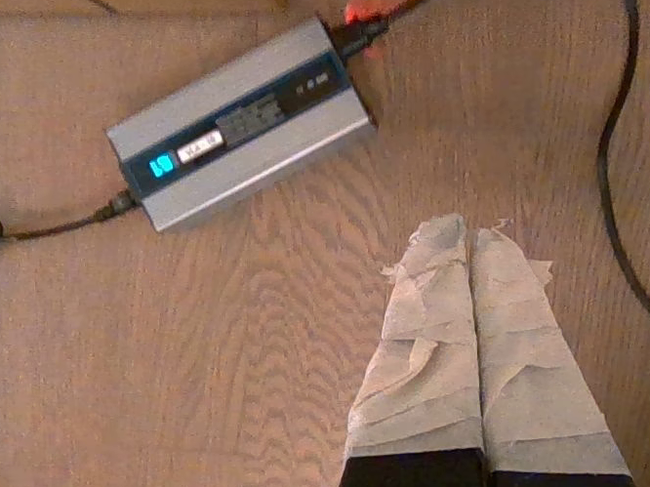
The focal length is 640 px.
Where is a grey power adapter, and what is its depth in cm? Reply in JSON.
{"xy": [270, 110], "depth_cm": 56.1}
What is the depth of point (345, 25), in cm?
56.8
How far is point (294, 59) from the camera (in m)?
0.556
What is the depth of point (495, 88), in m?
0.598
